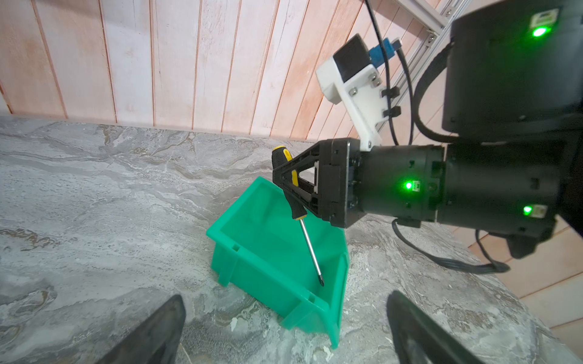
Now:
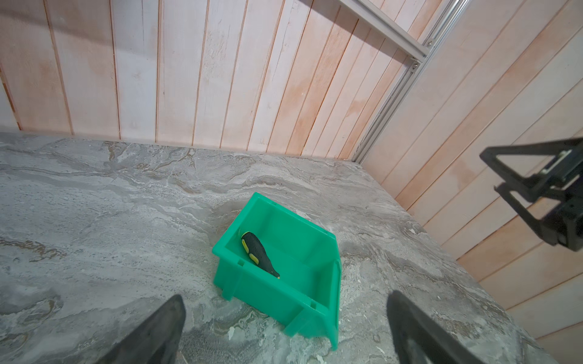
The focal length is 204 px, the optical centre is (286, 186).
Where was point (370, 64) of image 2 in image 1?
[382, 38]
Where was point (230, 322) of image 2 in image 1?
[232, 313]
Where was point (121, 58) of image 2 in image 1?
[111, 33]
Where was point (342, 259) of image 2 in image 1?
[350, 247]
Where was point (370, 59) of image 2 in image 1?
[382, 31]
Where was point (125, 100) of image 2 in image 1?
[118, 80]
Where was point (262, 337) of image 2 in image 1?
[266, 328]
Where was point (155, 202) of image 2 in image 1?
[153, 188]
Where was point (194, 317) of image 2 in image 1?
[195, 307]
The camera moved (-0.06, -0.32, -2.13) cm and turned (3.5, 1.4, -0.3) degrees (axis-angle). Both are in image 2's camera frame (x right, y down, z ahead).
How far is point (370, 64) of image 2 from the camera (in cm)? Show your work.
Same point in image 1: (382, 38)
Lens distortion: small, but non-square pixels can throw off triangulation
Estimated depth ≈ 59.5 cm
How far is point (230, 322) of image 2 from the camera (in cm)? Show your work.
Same point in image 1: (232, 313)
Lens distortion: small, but non-square pixels can throw off triangulation
Estimated depth ≈ 24.9 cm
